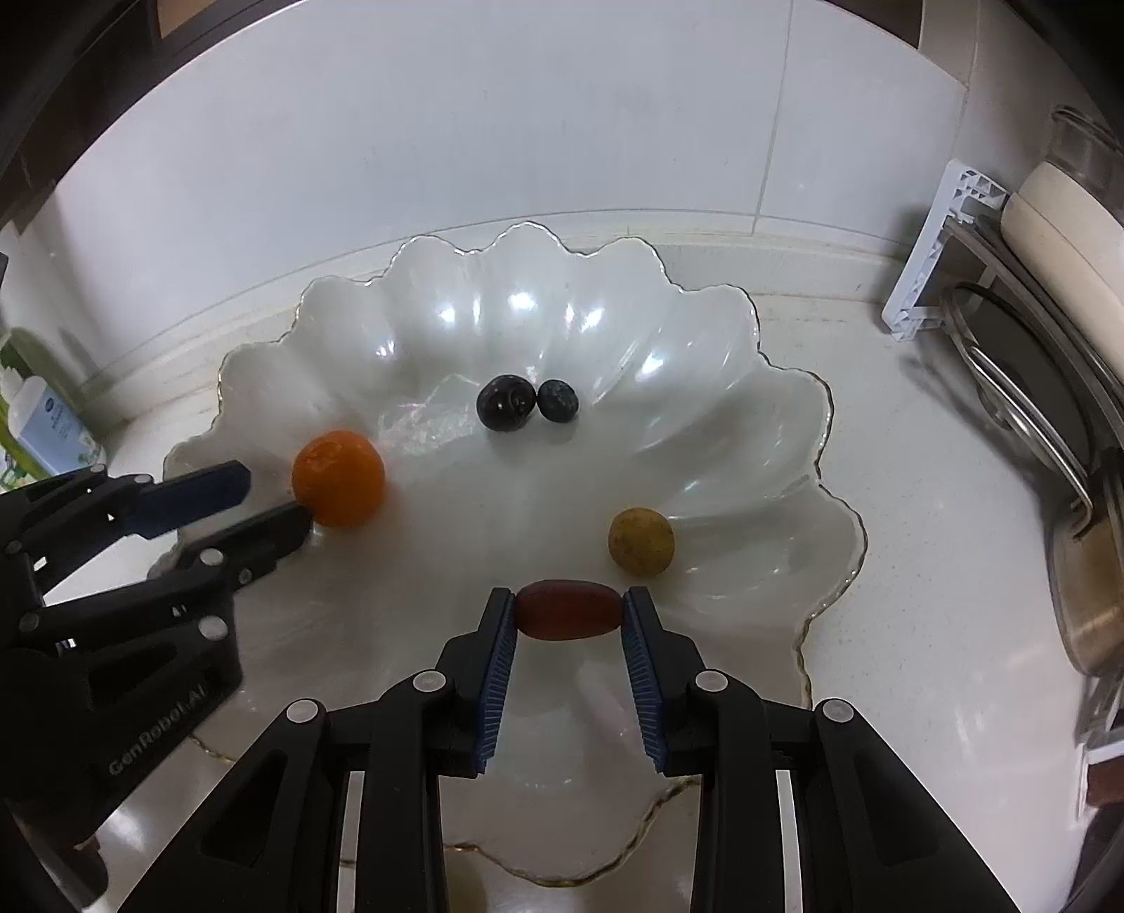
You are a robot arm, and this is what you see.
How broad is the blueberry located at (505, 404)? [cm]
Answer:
2.7cm
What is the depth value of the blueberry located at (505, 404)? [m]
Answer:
0.193m, roughly.
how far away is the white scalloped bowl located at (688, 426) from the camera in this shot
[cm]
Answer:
Roughly 18.7cm from the viewpoint.
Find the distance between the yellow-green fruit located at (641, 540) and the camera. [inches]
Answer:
The yellow-green fruit located at (641, 540) sits about 6.2in away.
